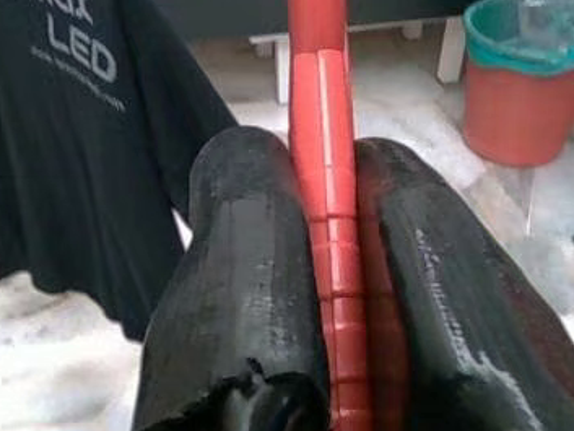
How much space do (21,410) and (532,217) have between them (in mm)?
888

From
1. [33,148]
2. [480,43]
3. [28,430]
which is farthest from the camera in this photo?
[480,43]

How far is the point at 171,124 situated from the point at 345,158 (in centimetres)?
41.0

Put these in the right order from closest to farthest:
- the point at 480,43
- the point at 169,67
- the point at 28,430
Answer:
the point at 169,67 < the point at 28,430 < the point at 480,43

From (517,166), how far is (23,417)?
0.960 m

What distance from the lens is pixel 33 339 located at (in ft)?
3.263

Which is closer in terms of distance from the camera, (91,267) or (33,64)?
(33,64)

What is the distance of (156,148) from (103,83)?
6.6 cm

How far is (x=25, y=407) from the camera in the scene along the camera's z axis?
91.4 centimetres

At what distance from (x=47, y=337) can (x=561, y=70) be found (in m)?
0.915

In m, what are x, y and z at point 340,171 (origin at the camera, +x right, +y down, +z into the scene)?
(0.007, -0.006, 0.087)

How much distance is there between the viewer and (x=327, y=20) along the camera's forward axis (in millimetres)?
95

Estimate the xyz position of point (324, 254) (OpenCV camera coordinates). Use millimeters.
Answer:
(5, 5, 82)

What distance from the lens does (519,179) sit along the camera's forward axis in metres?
1.253

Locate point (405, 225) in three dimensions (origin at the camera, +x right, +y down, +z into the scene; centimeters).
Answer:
(1.2, 0.1, 7.1)

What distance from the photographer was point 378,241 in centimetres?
7.4

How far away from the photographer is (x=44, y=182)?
0.665 metres

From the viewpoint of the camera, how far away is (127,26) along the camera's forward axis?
43.8 cm

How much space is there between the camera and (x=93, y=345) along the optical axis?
39.02 inches

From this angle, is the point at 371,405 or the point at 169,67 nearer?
the point at 371,405

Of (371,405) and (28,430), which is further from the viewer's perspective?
(28,430)

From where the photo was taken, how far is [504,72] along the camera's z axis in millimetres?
1134

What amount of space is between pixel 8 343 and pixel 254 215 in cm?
103.0
